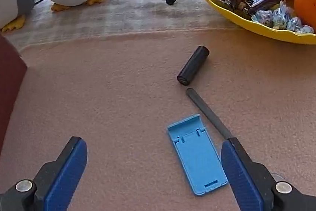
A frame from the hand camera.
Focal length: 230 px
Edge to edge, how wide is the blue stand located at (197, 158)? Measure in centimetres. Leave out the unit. 3.7
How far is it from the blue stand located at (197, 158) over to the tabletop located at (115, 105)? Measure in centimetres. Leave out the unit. 11.1
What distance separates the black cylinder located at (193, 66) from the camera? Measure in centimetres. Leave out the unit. 26.0
